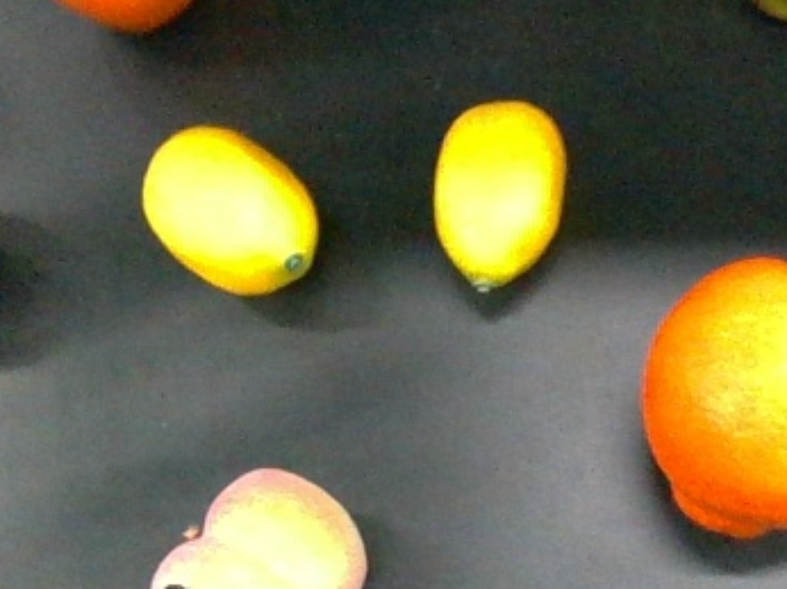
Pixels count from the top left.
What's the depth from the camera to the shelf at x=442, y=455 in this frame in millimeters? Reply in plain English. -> That's 382 millimeters.
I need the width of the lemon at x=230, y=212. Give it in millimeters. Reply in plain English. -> Something like 79 millimeters.
